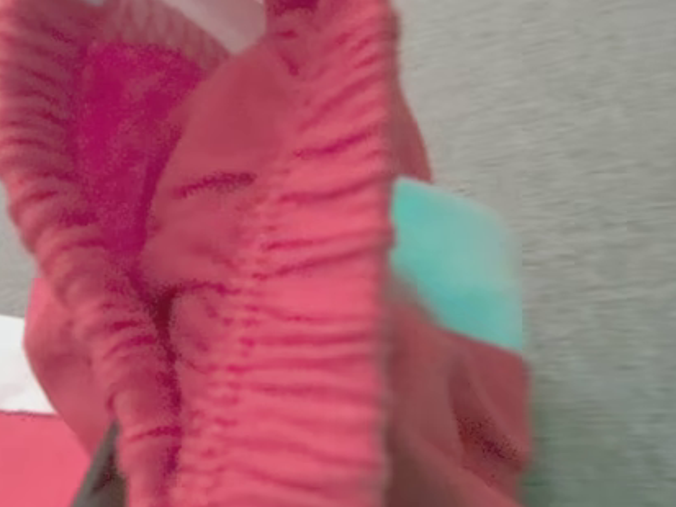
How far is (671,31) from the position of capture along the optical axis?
23.6cm

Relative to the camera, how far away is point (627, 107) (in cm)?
22.0

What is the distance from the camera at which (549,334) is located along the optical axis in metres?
0.182

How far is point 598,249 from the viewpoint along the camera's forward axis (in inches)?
7.59

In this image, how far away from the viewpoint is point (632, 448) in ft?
0.528

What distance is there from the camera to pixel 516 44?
256 millimetres

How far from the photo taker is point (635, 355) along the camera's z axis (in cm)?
17.3

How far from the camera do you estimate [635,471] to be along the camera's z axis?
0.518 feet
